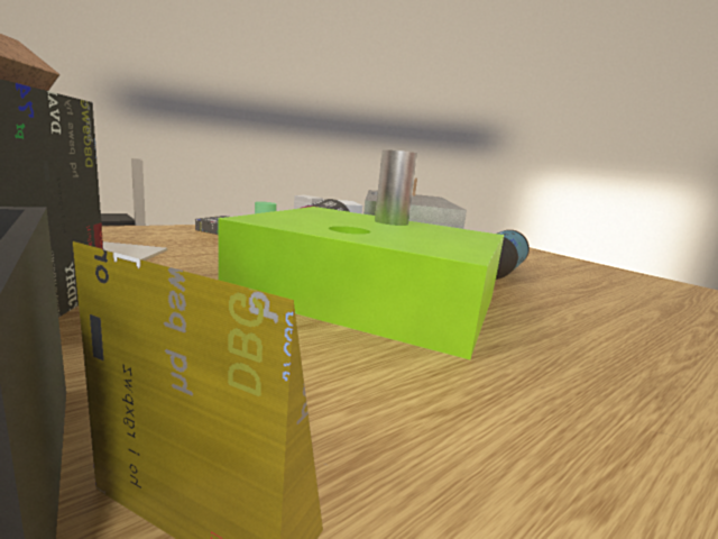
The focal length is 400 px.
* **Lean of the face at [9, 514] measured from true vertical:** 0 degrees
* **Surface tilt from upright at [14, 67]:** 36 degrees
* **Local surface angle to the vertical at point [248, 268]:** 0 degrees
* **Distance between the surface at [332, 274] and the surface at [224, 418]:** 19.6 cm
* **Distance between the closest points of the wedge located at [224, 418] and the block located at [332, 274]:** 15.8 cm
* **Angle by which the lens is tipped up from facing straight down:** 75 degrees
